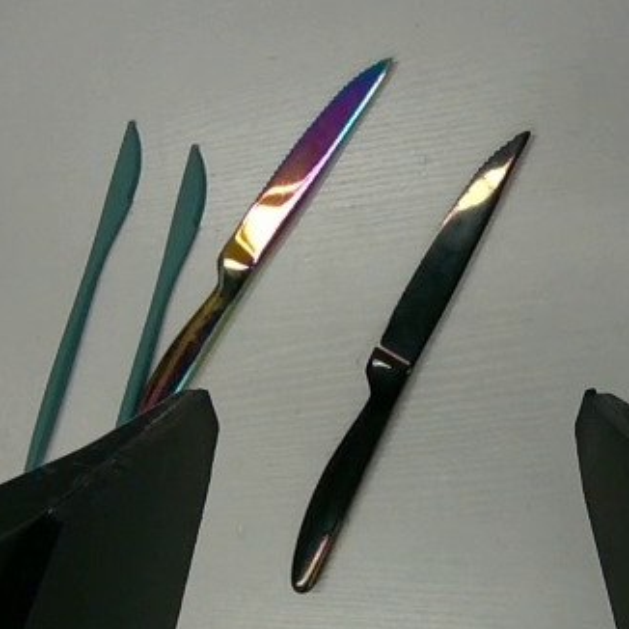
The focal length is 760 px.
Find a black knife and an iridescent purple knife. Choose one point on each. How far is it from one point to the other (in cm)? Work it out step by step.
Black knife: pixel (429, 290), depth ≈ 31.1 cm
Iridescent purple knife: pixel (309, 159), depth ≈ 33.0 cm
Difference in the image plane ≈ 7.6 cm
Depth difference = 33.0 - 31.1 = 1.9 cm
Distance = √(difference in the image plane² + depth difference²) = √(7.6² + 1.9²) = 7.8 cm
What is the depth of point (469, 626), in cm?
30.8
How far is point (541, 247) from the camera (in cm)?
29.8
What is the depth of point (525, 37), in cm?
29.9
